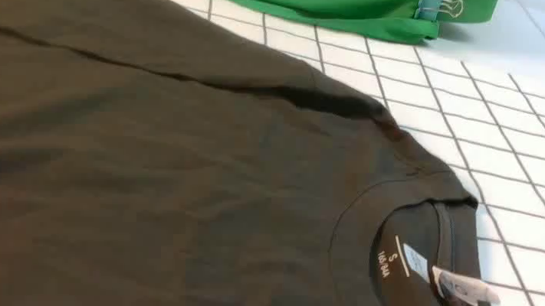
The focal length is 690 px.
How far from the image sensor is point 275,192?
40.1cm

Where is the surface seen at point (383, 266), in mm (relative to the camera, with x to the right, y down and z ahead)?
(59, 61, 368)

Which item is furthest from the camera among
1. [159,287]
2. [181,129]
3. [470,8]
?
[470,8]

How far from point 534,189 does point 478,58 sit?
0.21 m

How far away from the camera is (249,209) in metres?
0.38

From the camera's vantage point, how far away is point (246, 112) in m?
0.47

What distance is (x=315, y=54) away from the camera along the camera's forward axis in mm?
574

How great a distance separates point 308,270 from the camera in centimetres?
35.2

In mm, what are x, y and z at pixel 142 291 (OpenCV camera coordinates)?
(-59, 63, 311)

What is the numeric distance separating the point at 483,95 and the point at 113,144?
334 millimetres

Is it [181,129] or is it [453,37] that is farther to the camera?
[453,37]

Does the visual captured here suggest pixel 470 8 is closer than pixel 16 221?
No

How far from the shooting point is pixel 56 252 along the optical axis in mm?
317

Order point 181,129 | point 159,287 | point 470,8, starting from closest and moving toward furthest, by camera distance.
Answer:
point 159,287, point 181,129, point 470,8

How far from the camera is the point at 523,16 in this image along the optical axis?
80.6 cm

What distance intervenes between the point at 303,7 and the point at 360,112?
6.39 inches

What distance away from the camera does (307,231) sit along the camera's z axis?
0.38 meters

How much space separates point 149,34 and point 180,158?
150 mm

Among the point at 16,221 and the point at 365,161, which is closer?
the point at 16,221

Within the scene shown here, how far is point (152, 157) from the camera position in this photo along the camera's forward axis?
399 millimetres

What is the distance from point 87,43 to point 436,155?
0.25 metres

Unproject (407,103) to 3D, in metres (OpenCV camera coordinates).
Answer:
(0.103, -0.038, 0.541)

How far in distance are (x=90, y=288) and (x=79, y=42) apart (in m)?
0.23
